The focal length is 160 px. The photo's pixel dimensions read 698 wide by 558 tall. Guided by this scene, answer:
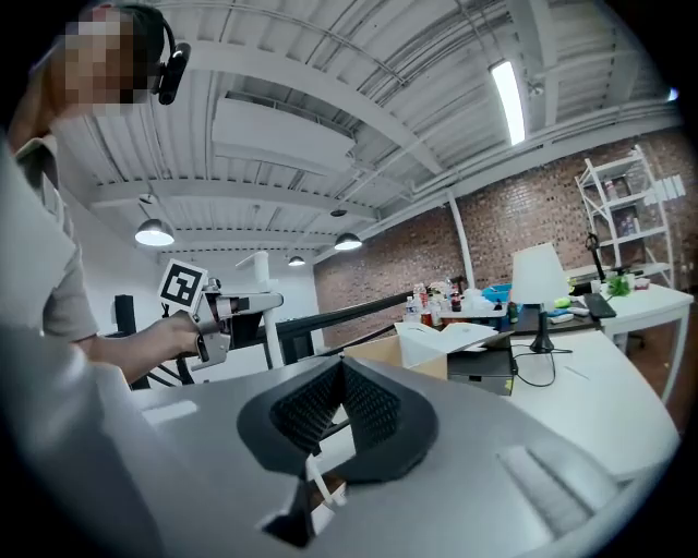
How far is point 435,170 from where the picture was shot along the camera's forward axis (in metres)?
2.194

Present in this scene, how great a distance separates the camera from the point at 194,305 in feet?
0.567

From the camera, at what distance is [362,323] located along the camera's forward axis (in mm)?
4772

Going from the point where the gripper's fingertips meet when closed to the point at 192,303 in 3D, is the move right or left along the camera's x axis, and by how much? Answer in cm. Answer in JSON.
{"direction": "left", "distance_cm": 19.4}

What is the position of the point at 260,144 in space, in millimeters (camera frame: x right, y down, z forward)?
(-856, -1342, 1324)

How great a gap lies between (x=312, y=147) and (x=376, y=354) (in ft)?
6.622

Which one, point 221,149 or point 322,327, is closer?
point 322,327

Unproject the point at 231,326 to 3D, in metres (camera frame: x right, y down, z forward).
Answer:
(-0.180, 0.084, 0.230)

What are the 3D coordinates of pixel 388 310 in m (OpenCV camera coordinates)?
(1.136, 0.890, 4.001)

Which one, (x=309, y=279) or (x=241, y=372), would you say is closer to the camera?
(x=241, y=372)

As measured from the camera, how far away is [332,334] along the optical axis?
6.095 meters

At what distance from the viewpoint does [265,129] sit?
46.15 inches

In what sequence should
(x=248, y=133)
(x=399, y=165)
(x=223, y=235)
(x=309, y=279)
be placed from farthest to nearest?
(x=309, y=279), (x=223, y=235), (x=399, y=165), (x=248, y=133)

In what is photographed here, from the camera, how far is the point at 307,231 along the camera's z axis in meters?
4.272

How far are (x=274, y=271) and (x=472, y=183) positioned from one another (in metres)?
6.129

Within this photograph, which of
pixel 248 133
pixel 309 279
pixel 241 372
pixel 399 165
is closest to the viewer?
pixel 248 133

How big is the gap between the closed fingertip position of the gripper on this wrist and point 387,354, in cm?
55.6

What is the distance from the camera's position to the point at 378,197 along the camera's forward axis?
3.491 metres

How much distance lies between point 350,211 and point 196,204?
309.8 centimetres

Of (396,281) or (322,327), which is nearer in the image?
(322,327)

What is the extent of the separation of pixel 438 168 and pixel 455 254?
60.34 inches

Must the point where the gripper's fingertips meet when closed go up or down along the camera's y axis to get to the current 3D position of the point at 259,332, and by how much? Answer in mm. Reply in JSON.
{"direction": "down", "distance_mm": 216}

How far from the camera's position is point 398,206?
142.02 inches

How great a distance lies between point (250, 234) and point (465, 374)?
15.368ft

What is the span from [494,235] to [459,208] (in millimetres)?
792

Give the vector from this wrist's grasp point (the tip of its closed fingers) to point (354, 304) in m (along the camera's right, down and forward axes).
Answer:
(0.356, 0.865, 4.868)

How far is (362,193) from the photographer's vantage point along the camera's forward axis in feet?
10.671
